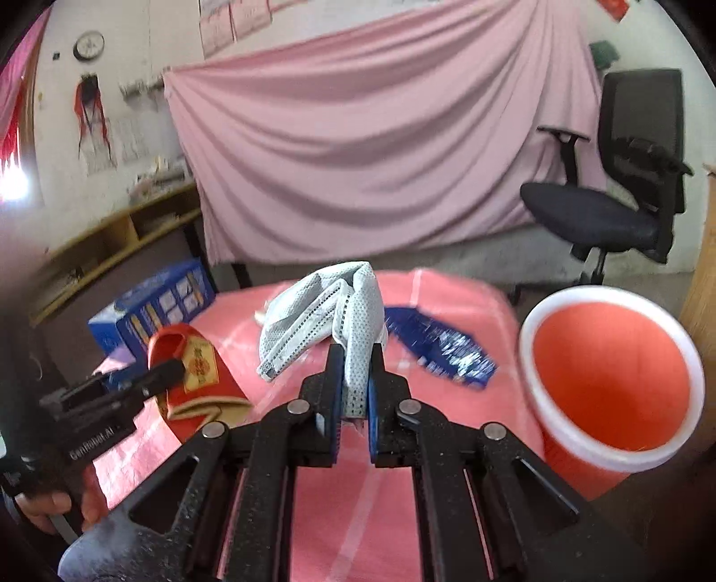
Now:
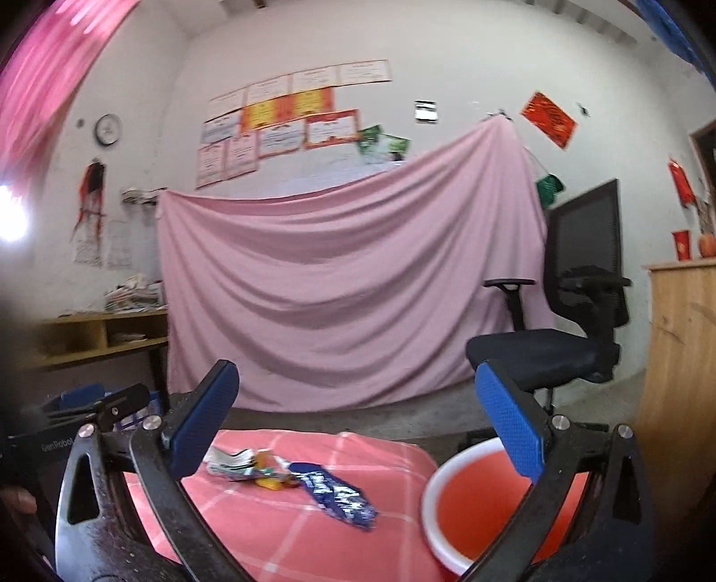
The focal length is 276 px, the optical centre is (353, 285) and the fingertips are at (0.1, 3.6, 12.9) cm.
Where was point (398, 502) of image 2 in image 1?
[501, 352]
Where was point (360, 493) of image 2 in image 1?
[472, 341]
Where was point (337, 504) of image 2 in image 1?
[445, 358]
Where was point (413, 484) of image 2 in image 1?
[507, 331]
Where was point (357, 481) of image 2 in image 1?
[462, 326]
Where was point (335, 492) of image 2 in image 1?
[441, 342]
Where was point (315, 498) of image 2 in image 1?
[414, 351]
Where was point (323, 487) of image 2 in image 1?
[423, 337]
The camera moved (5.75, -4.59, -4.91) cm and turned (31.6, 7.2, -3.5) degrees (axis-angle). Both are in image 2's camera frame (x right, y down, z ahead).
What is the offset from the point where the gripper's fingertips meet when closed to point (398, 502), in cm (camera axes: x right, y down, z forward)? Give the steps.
Match in image 1: (501, 352)
Lens distortion: too large to triangulate
Estimated depth ≈ 22.5 cm
Right of the camera ≈ 4.8 cm
Down from the camera ≈ 23.2 cm
Offset = (right, down, depth) − fingertips = (4.8, 23.2, 22.5) − (0.1, 3.6, 12.9) = (4.7, 19.6, 9.6) cm
If I closed now, would that point be between the fingertips? no
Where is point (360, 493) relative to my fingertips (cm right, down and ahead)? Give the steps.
Match in image 1: (472, 341)
Lens distortion: too large to triangulate
Estimated depth ≈ 20.3 cm
Right of the camera ≈ 0.6 cm
Down from the camera ≈ 19.3 cm
Offset = (right, down, depth) − fingertips = (0.6, 19.3, 20.3) − (0.1, 3.6, 12.9) = (0.5, 15.7, 7.4) cm
If I closed now, would that point be between the fingertips? no
